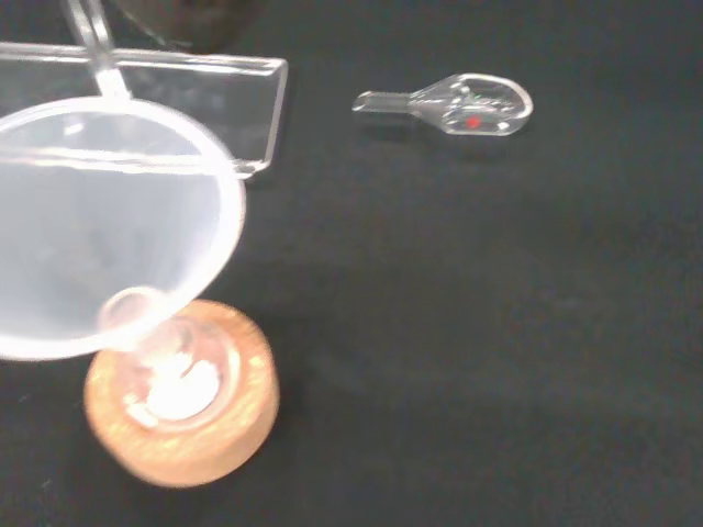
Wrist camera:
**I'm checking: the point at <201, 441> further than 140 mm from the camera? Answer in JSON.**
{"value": true}

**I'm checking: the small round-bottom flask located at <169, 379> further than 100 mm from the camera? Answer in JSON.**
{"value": true}

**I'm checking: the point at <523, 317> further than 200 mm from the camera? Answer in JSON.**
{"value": true}

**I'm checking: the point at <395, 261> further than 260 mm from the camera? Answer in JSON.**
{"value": true}

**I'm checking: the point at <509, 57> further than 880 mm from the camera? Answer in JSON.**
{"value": false}

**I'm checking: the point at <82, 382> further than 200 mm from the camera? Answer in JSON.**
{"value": true}

